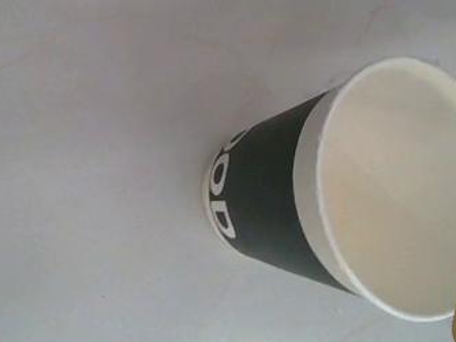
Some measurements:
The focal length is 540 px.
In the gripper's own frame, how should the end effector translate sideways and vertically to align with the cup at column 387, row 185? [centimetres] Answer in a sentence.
Move the gripper 9.0 cm right and 6.1 cm down.
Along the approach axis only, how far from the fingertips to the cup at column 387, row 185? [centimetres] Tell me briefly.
The cup at column 387, row 185: 12.9 cm.
